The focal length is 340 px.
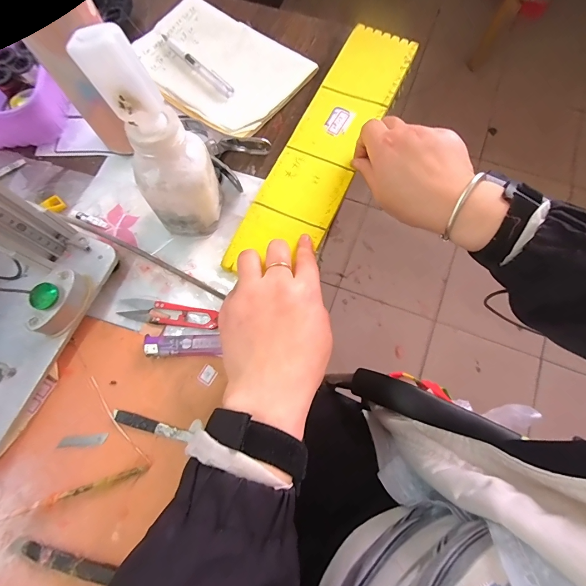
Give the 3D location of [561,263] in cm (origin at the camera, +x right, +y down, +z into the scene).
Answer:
(19.7, -2.1, 24.7)

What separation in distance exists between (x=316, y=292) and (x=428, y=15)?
163.8cm

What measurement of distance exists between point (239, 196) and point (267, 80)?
0.153m

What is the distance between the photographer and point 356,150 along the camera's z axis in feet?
1.147

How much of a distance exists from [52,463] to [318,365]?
24.6cm

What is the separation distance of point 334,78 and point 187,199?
0.775ft

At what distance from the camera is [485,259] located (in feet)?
0.915

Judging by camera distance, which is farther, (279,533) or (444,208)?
(444,208)

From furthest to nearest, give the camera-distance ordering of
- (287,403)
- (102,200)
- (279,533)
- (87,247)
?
(102,200)
(87,247)
(287,403)
(279,533)

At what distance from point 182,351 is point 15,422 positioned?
0.147m

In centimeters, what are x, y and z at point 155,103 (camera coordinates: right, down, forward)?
(-9.3, -12.8, 22.7)

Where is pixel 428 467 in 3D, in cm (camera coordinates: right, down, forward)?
(11.3, 14.5, 27.9)

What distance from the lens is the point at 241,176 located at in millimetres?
369

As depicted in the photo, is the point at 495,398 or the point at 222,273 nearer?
the point at 222,273

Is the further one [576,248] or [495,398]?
[495,398]

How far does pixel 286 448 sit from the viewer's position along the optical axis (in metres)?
0.215

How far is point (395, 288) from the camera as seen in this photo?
3.354 feet

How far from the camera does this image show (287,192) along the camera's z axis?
349 millimetres

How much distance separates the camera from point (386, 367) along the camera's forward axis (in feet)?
3.161

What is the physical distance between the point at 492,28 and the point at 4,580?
1778 millimetres

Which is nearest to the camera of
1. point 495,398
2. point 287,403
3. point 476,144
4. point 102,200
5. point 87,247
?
point 287,403

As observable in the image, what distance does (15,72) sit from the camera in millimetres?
388

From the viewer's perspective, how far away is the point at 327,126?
371 mm
